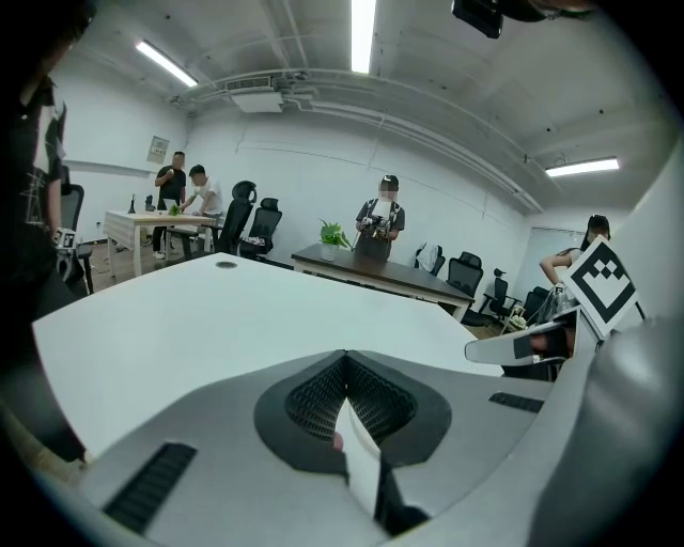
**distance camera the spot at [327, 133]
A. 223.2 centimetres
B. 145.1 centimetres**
A

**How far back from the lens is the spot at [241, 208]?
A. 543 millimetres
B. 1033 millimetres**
B

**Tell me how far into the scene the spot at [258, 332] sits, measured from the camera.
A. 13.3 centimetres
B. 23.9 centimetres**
B

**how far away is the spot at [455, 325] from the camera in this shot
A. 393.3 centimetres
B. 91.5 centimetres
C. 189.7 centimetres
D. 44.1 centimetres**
D

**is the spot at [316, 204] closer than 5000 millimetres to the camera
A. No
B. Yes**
B

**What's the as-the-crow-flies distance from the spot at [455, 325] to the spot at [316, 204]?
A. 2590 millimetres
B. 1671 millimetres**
A

